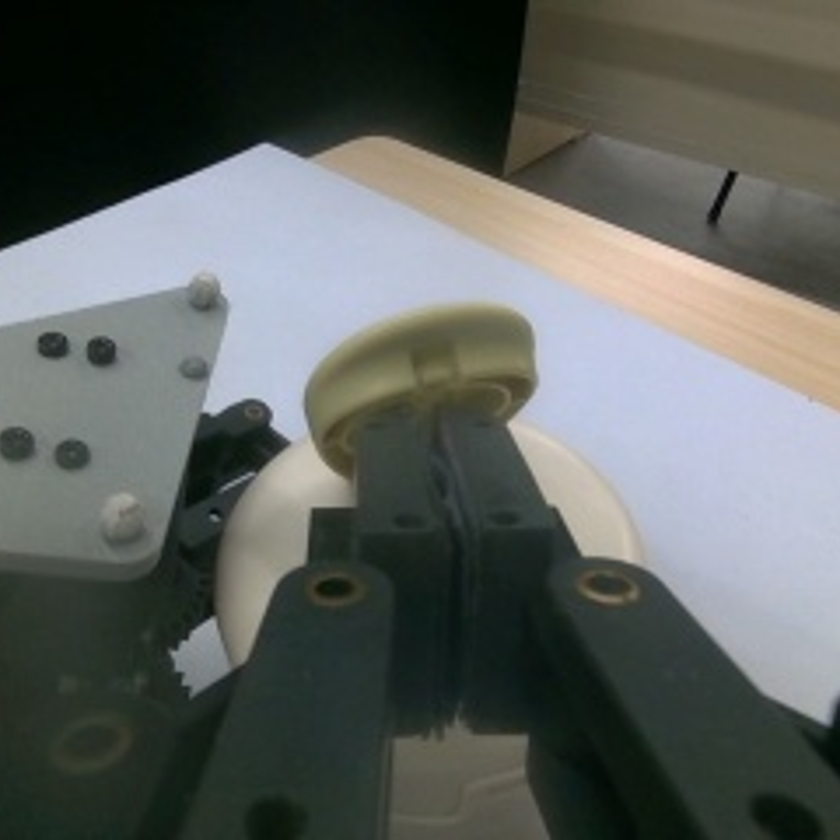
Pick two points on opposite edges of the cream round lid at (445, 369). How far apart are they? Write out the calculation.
True size: about 3.4 cm
Edge pixels: (305, 418), (533, 339)
Size in the image = sqrt((533 - 305)^2 + (418 - 339)^2) = 241 px
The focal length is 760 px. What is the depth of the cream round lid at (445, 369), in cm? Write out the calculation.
Depth = focal length * true size / size in the image = 760 * 3.4 / 241 = 10.7 cm
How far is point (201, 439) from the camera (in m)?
0.181
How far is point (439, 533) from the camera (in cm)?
7.7
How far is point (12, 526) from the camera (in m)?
0.080
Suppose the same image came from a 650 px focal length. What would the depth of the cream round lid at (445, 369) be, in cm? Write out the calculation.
Depth = focal length * true size / size in the image = 650 * 3.4 / 241 = 9.2 cm
